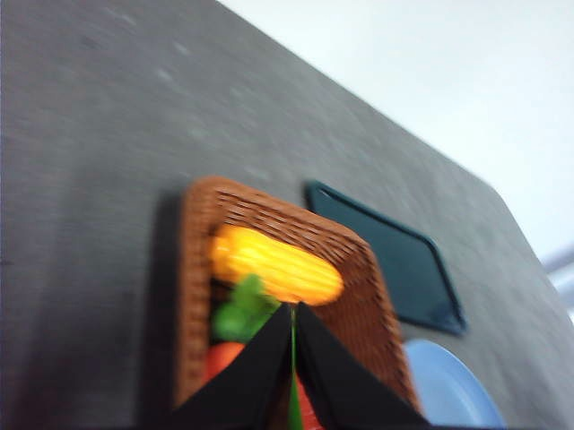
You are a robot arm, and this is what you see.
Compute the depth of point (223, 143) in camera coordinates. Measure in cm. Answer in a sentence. The picture puts point (223, 143) at a depth of 44.6cm.
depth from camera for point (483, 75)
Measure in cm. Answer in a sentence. Relative to the camera, point (483, 75) sits at a depth of 84.8cm.
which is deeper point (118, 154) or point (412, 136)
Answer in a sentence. Of point (118, 154) and point (412, 136), the one farther from the camera is point (412, 136).
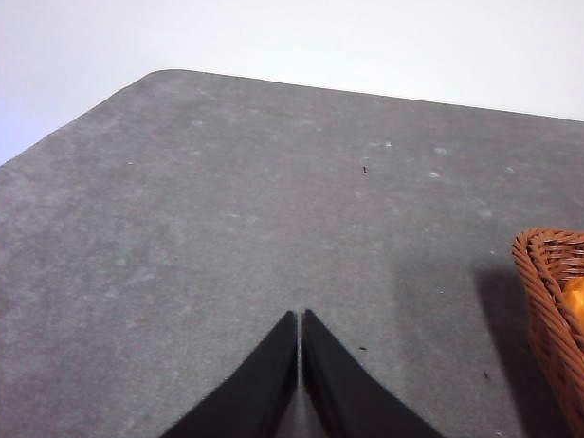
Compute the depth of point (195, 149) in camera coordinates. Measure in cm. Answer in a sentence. The picture puts point (195, 149) at a depth of 48.5cm.
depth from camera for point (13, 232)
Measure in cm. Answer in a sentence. Relative to the camera, point (13, 232) sits at a depth of 33.5cm.
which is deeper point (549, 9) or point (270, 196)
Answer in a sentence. Of point (549, 9) and point (270, 196), the one farther from the camera is point (549, 9).
